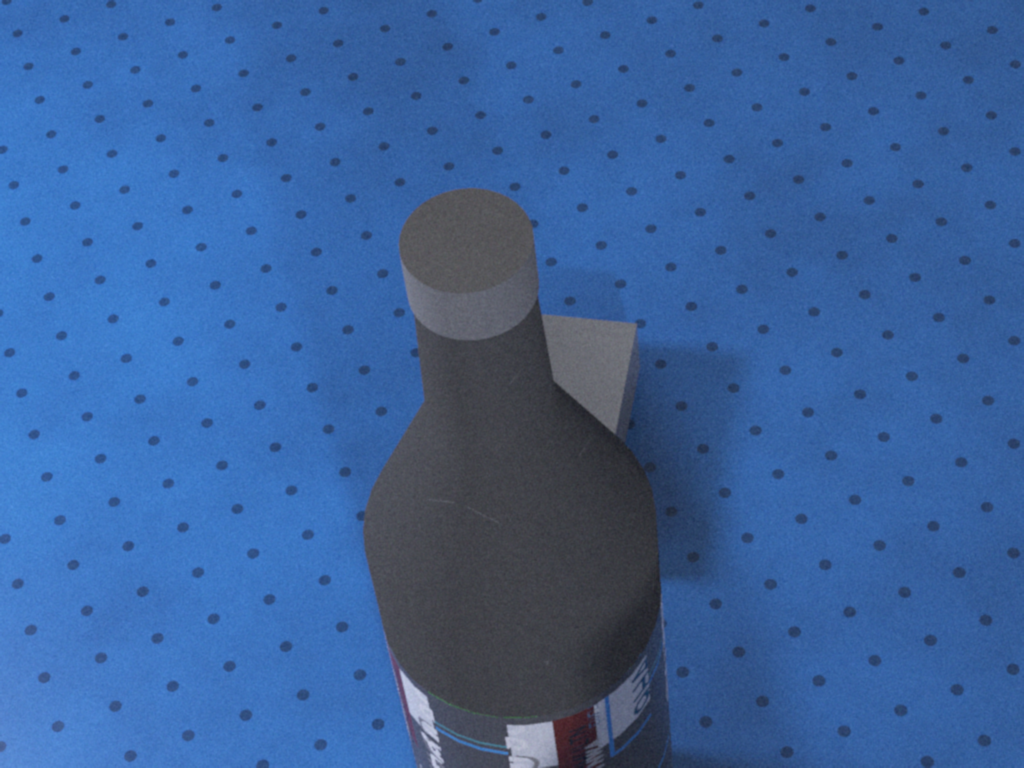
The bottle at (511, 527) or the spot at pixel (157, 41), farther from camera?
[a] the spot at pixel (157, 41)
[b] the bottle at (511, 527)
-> a
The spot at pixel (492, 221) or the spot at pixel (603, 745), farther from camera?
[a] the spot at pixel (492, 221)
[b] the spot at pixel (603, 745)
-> b
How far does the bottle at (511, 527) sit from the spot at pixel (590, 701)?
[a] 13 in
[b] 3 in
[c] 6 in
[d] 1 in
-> b
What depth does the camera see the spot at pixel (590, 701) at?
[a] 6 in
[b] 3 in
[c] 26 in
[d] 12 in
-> c
